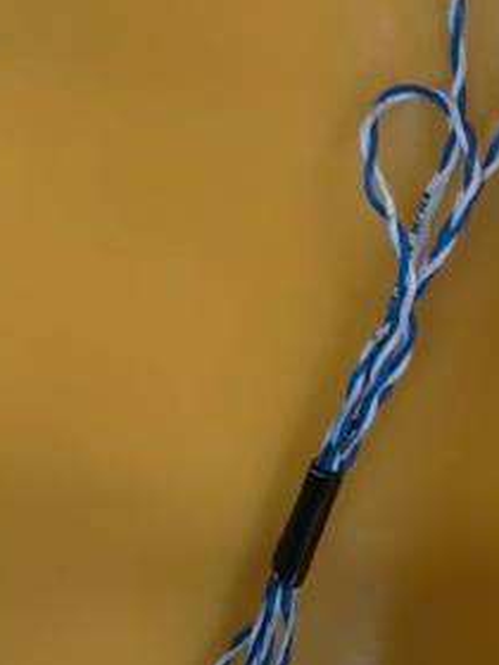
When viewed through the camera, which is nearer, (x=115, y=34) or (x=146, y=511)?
(x=115, y=34)

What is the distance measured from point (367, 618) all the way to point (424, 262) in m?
0.061

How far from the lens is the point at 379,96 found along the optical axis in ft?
0.429

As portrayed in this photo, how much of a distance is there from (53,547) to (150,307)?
42 millimetres

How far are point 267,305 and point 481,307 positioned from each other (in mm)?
32

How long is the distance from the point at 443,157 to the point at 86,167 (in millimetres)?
51

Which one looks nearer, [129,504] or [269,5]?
[269,5]

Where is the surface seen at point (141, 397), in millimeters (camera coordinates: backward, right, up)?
(-142, -16, -10)

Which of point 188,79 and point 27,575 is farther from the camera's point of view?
point 27,575

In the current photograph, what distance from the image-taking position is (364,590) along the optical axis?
15.6 cm

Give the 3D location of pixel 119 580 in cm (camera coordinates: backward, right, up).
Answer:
(-15.1, -2.1, -3.9)

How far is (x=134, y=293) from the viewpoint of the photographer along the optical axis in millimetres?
137

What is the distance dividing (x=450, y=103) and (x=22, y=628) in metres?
0.105

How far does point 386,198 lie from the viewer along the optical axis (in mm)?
128

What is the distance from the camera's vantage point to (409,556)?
0.508 ft

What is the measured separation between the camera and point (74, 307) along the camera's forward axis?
0.448ft

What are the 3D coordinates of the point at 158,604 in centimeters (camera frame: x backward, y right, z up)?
(-15.3, -1.5, -4.3)

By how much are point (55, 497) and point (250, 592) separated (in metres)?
0.035

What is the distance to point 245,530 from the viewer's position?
5.92 inches

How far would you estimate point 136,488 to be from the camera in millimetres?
146

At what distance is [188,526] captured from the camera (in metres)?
0.149
